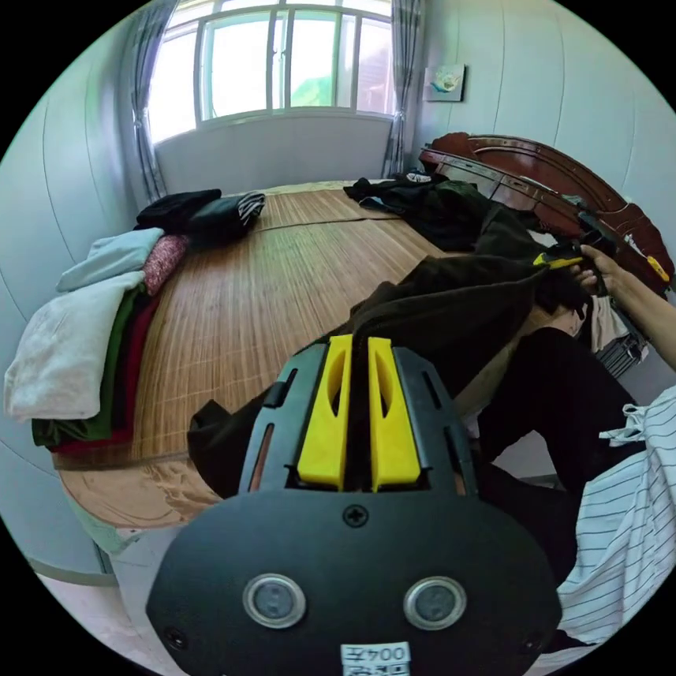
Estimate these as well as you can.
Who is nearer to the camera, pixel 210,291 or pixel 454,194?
pixel 210,291
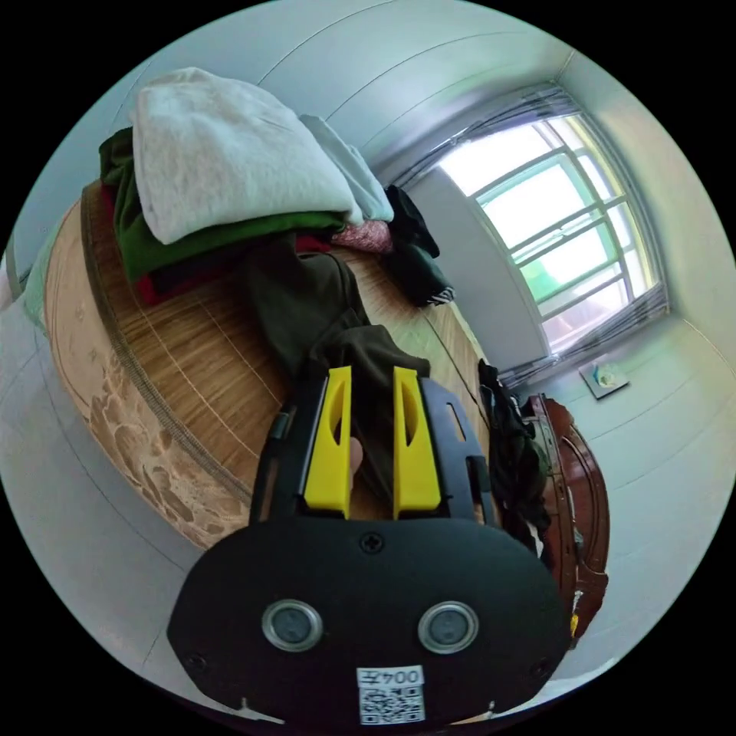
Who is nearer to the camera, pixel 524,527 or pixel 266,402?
pixel 266,402
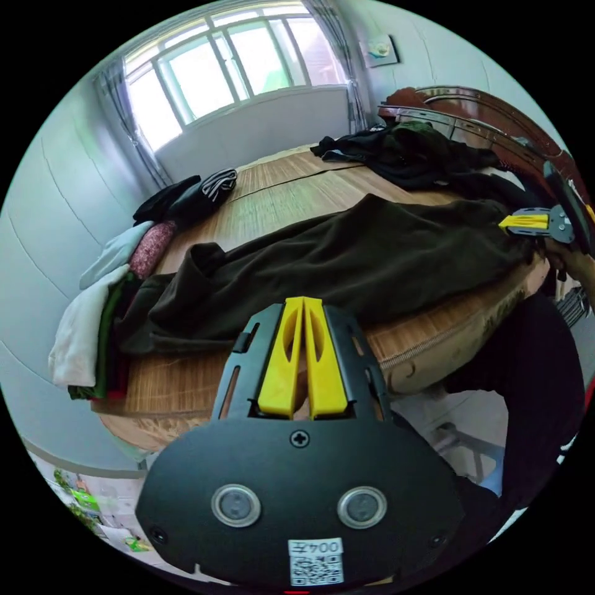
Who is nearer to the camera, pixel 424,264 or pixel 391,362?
pixel 391,362
